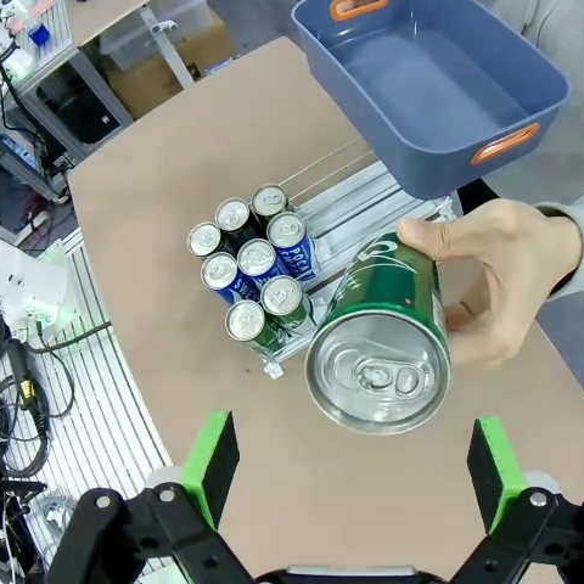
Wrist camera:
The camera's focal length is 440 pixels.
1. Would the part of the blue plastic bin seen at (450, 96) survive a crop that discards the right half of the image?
no
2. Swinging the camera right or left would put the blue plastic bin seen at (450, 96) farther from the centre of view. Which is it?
left
